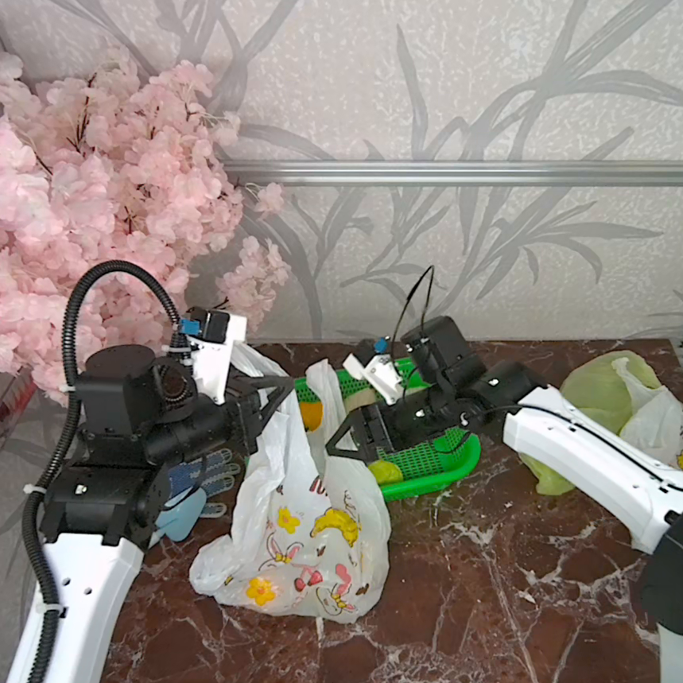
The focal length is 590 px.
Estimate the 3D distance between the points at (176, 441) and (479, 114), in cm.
69.5
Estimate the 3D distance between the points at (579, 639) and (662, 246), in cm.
72.7
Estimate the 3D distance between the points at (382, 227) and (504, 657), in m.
0.741
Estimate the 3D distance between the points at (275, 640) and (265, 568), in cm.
16.7
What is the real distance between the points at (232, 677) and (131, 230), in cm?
61.3
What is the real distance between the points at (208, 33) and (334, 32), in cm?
17.7
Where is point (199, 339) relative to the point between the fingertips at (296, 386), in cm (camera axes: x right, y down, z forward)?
-7.7, -4.4, -10.2
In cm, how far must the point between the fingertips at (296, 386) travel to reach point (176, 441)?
15.6
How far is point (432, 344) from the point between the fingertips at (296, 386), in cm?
16.1
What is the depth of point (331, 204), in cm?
103.6
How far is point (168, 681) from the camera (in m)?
0.815
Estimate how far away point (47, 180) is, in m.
0.497
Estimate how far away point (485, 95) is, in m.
0.893
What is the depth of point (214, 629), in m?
0.859
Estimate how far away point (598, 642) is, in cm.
85.1
